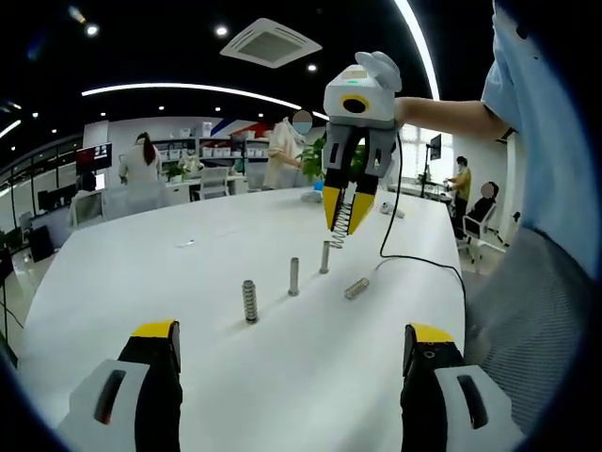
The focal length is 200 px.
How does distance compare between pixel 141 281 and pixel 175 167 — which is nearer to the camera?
pixel 141 281

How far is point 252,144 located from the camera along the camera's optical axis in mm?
5219

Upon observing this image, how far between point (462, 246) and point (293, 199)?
2815 mm

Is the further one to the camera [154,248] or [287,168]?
[287,168]

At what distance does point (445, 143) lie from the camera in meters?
3.706

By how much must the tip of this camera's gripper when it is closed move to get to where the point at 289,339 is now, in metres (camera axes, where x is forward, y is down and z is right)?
(0.089, 0.061, -0.011)

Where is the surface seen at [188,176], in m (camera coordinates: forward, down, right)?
(3.142, -1.049, -1.955)

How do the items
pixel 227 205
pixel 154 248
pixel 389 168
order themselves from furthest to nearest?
pixel 227 205, pixel 154 248, pixel 389 168

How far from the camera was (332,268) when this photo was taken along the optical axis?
0.366 meters

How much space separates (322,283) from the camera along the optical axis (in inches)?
12.45

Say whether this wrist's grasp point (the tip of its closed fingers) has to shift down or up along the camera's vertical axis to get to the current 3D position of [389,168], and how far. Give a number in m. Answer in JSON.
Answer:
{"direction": "up", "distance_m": 0.130}

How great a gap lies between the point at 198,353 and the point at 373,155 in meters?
0.288

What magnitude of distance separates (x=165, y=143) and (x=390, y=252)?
5.761 m

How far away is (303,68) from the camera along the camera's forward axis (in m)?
2.906

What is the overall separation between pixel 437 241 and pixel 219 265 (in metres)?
0.618

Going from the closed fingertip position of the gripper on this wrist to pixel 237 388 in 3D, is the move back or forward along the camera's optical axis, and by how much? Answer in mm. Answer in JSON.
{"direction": "forward", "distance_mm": 22}

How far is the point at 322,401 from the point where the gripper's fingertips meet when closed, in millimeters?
92

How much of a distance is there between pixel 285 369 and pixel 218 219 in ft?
1.933

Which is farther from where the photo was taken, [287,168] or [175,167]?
[175,167]

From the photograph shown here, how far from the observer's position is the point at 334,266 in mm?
372

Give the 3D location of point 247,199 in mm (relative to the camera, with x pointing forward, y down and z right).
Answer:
(1069, -194, -267)

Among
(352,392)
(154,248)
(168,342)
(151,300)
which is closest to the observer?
(168,342)

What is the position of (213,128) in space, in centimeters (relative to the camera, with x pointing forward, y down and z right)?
(498.3, -316.0, -248.1)

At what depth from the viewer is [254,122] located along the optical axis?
5675 mm

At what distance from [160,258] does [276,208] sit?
55.4 centimetres

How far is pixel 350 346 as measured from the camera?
0.193 meters

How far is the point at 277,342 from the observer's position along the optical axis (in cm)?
20.0
